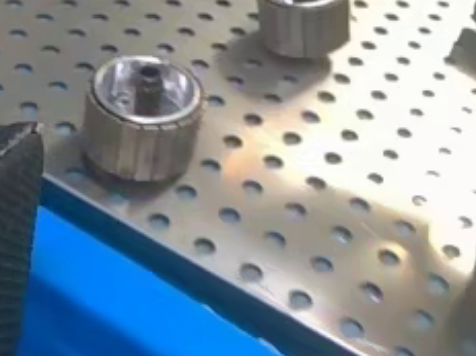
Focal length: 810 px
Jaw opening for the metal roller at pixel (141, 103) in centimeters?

3.3 cm

